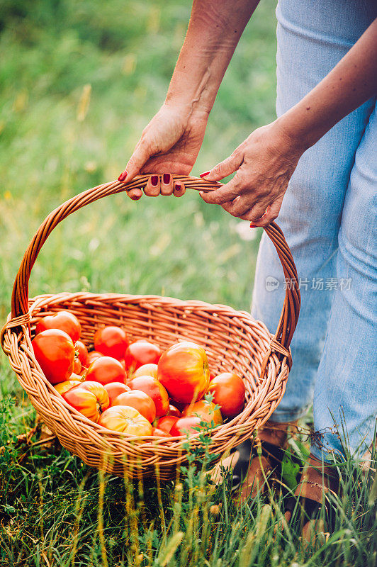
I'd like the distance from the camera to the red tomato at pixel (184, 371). about 102.4 cm
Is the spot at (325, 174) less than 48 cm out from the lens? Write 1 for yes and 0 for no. 0
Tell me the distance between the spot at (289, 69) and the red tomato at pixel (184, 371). about 44.0 cm
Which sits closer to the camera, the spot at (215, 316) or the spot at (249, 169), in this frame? the spot at (249, 169)
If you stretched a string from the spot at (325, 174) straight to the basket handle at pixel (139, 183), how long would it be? about 25.3 cm
